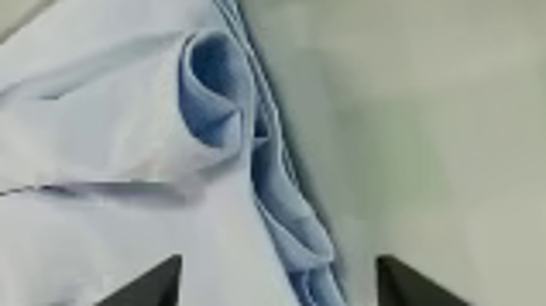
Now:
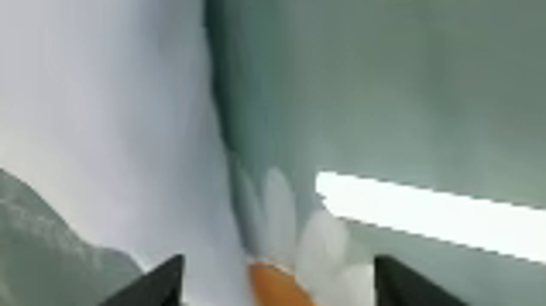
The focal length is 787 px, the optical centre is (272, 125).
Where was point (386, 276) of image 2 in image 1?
on the gripper
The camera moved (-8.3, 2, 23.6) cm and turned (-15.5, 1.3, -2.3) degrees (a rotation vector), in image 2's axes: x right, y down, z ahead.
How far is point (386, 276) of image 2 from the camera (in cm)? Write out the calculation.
Same point in image 1: it moves with the camera, so can't triangulate
Depth by eye ≈ 18.1 cm
